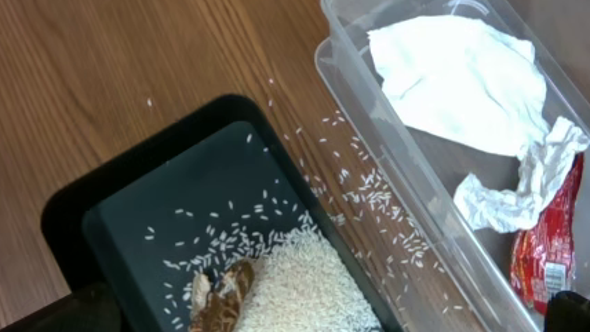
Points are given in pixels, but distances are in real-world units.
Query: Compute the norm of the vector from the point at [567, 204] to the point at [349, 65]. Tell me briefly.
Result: Around 0.200 m.
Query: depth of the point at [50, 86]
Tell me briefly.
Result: Maybe 0.421 m.
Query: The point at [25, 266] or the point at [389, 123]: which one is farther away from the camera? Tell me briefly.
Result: The point at [25, 266], I'd say.
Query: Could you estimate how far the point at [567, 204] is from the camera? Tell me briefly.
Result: Roughly 0.330 m.
